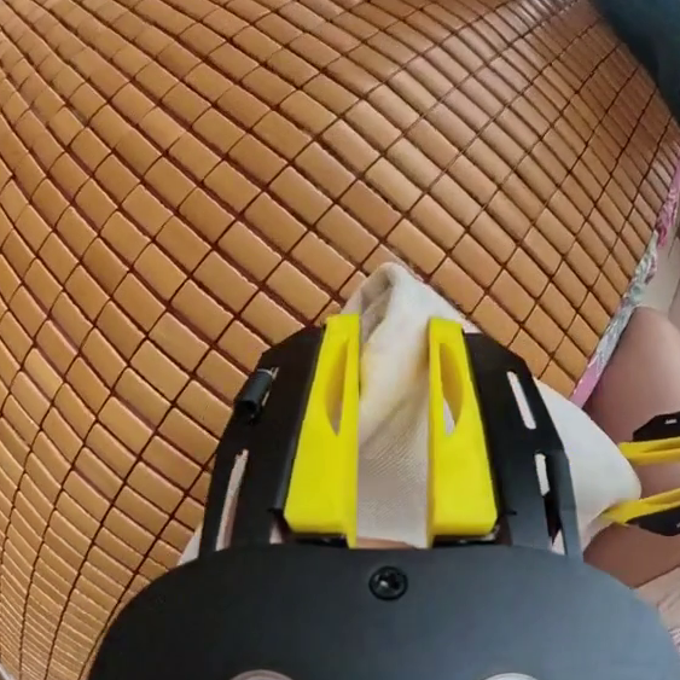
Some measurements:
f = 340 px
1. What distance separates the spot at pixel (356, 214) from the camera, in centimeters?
about 22.0 cm
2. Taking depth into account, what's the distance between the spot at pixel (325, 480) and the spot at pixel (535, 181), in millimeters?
about 282 mm
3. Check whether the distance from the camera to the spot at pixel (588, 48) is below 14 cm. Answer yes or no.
no
